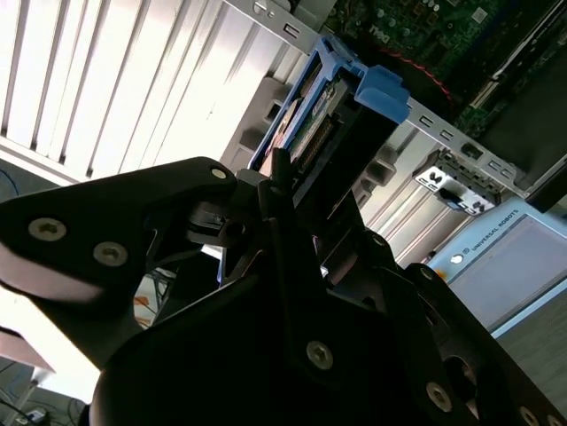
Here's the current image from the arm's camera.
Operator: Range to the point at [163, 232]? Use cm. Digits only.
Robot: 9.8
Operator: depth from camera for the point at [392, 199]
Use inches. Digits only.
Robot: 20.2
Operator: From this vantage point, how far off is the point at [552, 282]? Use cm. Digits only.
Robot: 55.5
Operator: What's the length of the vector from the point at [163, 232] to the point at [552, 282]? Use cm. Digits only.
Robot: 66.1
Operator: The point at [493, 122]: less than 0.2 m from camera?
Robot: Nope
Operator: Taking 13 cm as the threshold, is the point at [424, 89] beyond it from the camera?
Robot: Yep
